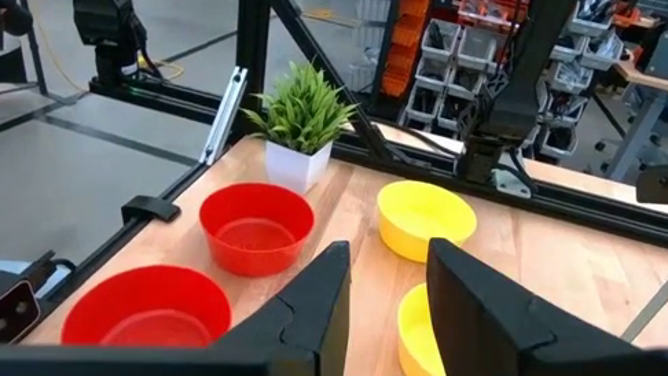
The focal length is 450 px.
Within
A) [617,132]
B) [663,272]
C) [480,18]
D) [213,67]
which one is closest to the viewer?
[663,272]

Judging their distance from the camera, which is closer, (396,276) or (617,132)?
(396,276)

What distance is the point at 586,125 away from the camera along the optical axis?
3302 millimetres

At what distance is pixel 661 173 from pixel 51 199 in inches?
74.40

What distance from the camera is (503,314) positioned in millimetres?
68

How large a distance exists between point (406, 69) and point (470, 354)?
245.6cm

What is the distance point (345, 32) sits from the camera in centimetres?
358.1

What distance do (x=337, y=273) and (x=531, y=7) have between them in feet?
1.74

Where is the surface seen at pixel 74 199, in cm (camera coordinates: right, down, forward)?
(-97.5, 4.3, 169.0)

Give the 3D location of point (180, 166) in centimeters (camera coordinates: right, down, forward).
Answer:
(-67.5, -9.5, 197.8)

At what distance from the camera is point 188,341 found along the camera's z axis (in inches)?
14.83

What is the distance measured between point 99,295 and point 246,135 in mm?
386

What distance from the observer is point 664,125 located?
7.906 feet

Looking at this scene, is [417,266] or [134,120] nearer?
[417,266]

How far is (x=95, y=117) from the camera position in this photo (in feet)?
7.35

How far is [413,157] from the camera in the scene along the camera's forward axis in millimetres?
691

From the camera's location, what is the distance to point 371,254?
0.51 meters

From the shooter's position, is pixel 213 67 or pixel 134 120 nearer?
pixel 134 120

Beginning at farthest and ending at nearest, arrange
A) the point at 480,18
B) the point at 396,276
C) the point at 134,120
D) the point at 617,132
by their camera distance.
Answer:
1. the point at 617,132
2. the point at 134,120
3. the point at 480,18
4. the point at 396,276

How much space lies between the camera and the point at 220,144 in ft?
2.08

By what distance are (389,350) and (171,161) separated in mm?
1809

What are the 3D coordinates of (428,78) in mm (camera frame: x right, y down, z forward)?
(463, -536, 2167)

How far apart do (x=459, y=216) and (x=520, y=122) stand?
0.16m
